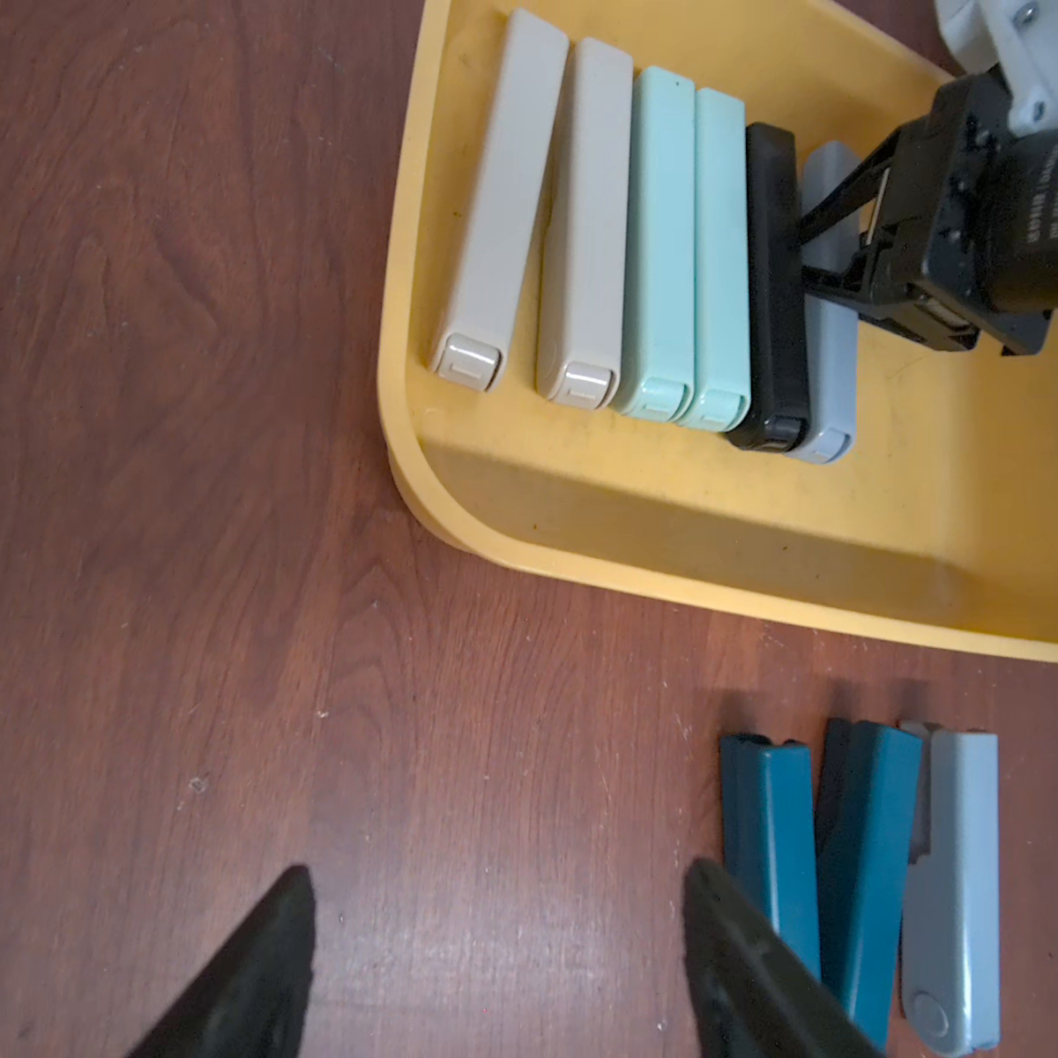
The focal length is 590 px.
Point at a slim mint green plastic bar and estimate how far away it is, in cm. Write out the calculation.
Location: (715, 413)
Endpoints: (713, 430), (731, 97)
Apparent size = √((731 − 713)² + (430 − 97)²) = 333 px
Real size ≈ 14.5 cm
Depth = focal length × real size / apparent size = 590 × 14.5 / 333 = 25.7 cm
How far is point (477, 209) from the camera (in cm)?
22.3
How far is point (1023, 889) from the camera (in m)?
0.33
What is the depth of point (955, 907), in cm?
27.4
